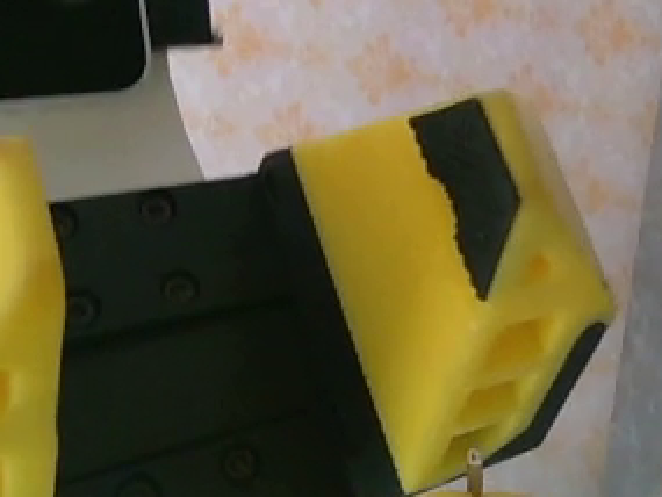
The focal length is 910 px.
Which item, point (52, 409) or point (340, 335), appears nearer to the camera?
point (52, 409)

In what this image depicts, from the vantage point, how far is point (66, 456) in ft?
0.482

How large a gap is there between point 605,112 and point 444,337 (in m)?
0.684

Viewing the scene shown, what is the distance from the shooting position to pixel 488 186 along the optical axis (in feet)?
0.327

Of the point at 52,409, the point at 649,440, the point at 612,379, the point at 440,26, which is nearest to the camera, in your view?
the point at 52,409

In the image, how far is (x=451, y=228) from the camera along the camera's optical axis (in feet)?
0.357

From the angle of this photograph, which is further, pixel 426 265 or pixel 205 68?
pixel 205 68

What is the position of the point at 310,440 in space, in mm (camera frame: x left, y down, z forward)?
(3, 32, 156)

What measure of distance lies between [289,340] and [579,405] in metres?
0.629

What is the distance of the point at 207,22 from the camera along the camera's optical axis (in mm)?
180

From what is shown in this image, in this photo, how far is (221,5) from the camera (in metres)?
0.757

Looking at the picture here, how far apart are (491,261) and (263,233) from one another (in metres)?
0.070

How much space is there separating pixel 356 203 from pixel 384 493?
1.87 inches

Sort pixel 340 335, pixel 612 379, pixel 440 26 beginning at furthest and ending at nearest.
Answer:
1. pixel 440 26
2. pixel 612 379
3. pixel 340 335

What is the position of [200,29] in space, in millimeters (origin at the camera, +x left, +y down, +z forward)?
(25, -43, 180)

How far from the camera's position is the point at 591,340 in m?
0.119

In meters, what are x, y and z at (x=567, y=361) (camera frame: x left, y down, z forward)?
(-0.032, 0.015, 0.122)

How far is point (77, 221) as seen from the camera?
15.7 cm

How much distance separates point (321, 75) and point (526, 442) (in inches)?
25.34

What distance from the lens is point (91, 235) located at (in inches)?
6.18

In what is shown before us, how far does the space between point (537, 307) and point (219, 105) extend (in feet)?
2.200

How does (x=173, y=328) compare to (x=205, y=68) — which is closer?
(x=173, y=328)

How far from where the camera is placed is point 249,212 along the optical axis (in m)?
0.166
